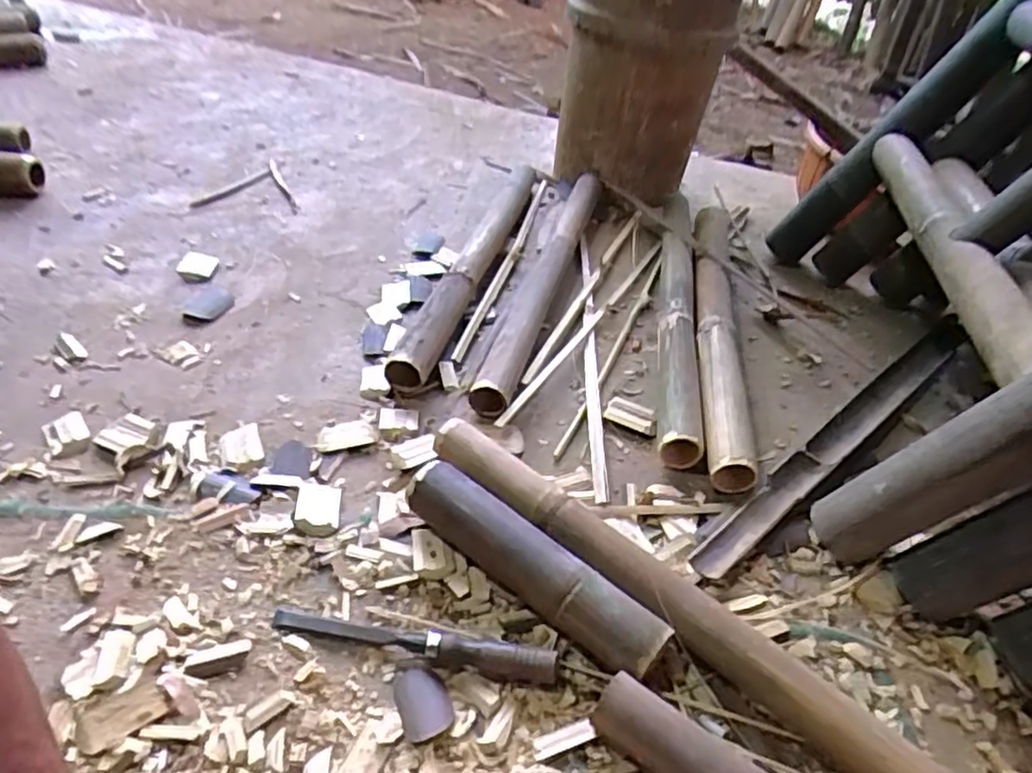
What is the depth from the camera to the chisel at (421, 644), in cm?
56.6
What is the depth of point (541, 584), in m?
0.574
